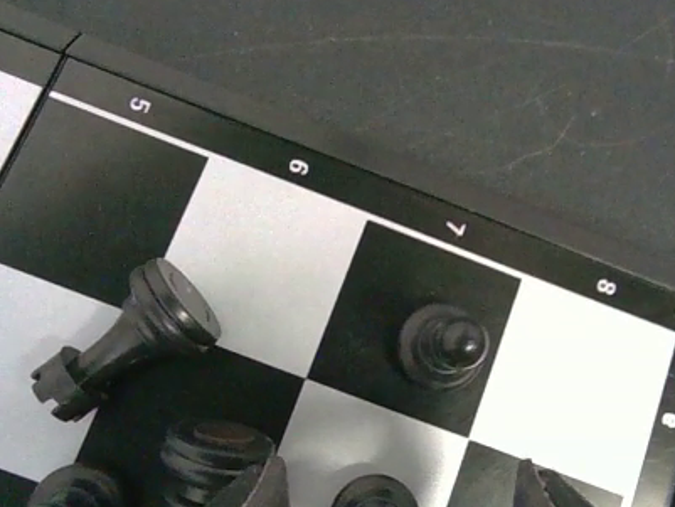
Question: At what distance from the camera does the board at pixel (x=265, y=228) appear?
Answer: approx. 12.4 centimeters

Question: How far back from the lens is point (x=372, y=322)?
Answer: approx. 12.1 centimeters

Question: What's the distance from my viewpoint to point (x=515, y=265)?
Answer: approx. 12.4 centimeters

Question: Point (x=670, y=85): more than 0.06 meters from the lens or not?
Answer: yes

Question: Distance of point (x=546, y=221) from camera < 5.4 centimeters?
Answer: no

